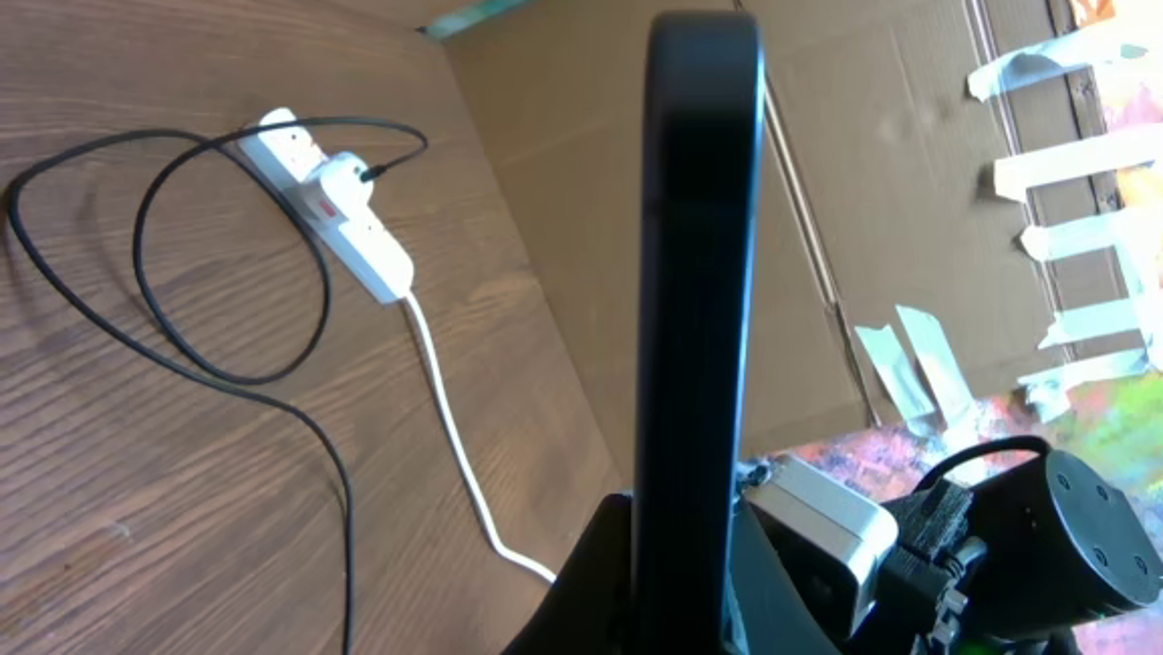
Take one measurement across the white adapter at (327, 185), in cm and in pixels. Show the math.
Real size: about 18.7 cm
Endpoints: (273, 130), (412, 273)
Size in pixels = sqrt((412 - 273)^2 + (273 - 130)^2) = 199 px
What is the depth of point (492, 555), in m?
0.71
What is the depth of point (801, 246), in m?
1.01
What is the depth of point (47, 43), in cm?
42.3
